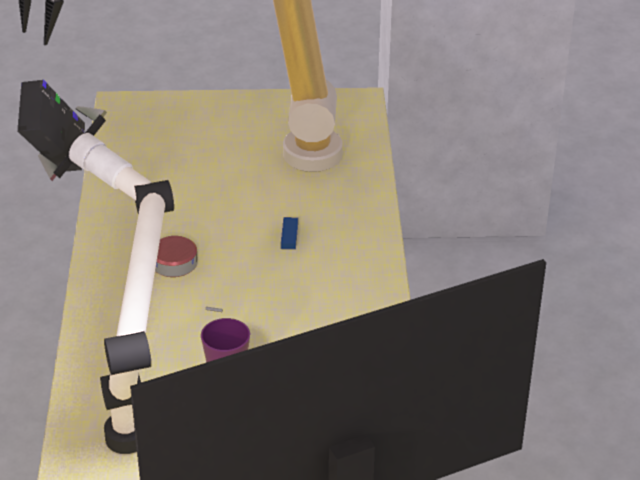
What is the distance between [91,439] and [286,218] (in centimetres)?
63.1

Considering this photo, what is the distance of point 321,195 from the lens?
2837 millimetres

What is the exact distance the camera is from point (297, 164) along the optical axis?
289.1 centimetres

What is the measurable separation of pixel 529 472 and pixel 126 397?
1.49 m

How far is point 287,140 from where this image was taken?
9.580 feet

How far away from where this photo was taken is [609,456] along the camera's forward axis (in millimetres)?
3503

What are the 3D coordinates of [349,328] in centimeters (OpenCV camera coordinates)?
(3.7, 11.0, 182.3)

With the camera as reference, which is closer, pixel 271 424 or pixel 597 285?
pixel 271 424

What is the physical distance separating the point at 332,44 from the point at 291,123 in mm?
2187

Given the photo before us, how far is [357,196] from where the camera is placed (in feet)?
9.30

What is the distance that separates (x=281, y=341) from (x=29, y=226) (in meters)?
2.52

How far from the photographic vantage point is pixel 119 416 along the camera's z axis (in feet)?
7.44

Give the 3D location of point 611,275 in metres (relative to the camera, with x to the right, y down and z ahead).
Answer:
(0.798, 0.097, 4.030)

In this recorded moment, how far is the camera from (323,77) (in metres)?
2.81

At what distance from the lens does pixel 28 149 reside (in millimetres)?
4482

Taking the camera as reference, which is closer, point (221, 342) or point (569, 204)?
point (221, 342)

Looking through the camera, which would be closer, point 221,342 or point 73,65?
point 221,342

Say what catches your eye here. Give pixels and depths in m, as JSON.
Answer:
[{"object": "box", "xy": [48, 122], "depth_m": 2.465}, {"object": "can", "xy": [176, 256], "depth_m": 2.633}]
